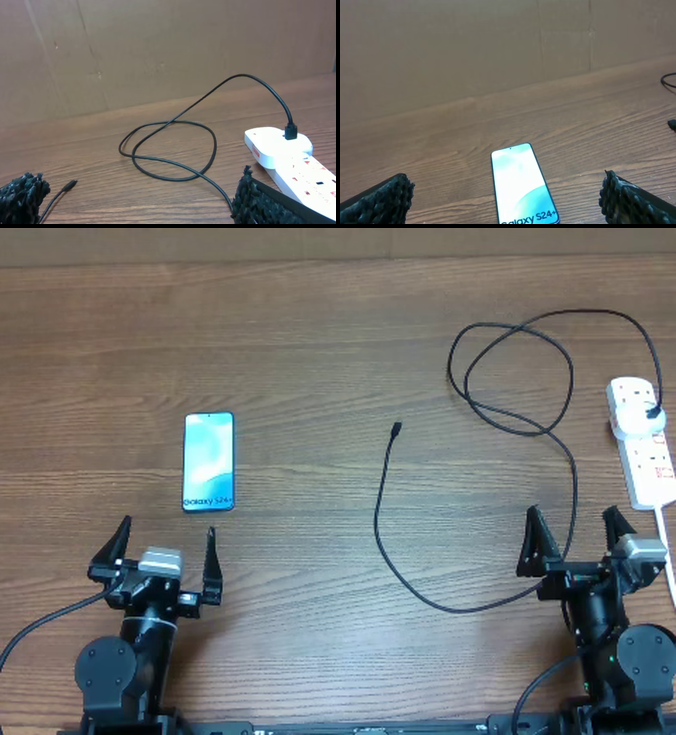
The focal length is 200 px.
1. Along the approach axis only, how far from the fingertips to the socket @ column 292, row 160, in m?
0.151
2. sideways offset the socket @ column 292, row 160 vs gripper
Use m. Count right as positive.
0.206
